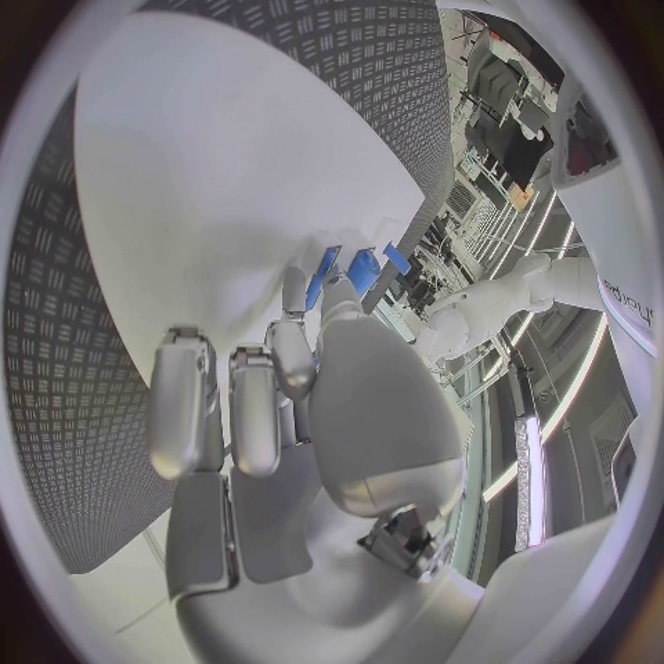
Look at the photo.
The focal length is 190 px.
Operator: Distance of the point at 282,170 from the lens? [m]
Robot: 0.069 metres.
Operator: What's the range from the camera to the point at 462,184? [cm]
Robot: 175.6 centimetres.
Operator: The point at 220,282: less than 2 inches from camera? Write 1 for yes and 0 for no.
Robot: 0
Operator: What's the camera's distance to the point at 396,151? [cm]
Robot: 12.4 centimetres.
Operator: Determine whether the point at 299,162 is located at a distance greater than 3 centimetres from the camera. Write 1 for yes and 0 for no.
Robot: 1
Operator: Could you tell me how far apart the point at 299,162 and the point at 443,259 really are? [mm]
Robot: 844 millimetres.
